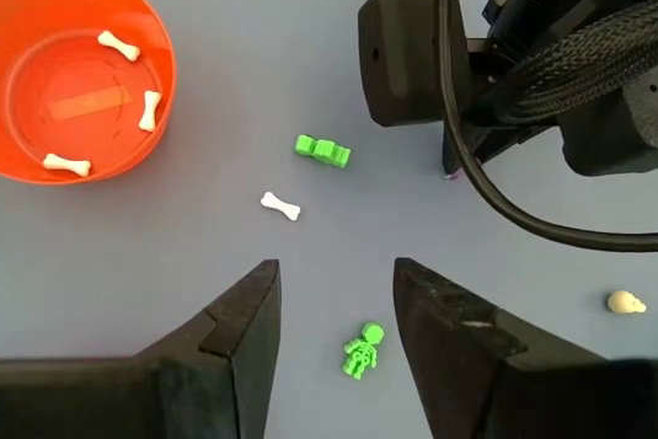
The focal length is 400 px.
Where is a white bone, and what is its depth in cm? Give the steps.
Location: (278, 205)
Edge pixels: (263, 197), (298, 215)
Apparent size = √((298 − 263)² + (215 − 197)²) = 39 px
Physical size ≈ 2.5 cm
Depth = focal length × physical size ÷ apparent size = 400 × 2.5 ÷ 39 = 25.6 cm
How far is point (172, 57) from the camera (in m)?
0.212
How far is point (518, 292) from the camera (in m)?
0.277
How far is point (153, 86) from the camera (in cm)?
24.8
